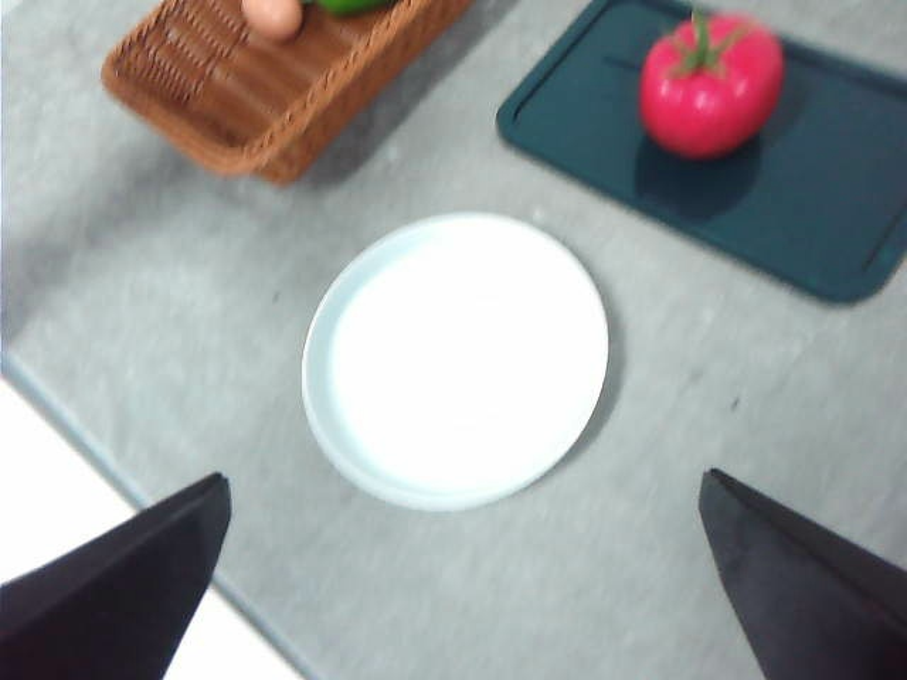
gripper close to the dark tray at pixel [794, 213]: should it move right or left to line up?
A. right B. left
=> A. right
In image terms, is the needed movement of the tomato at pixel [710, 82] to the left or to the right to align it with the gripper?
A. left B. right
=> A. left
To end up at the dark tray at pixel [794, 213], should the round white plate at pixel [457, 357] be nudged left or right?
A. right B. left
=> A. right
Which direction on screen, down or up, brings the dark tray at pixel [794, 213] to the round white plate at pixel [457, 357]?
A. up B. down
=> B. down
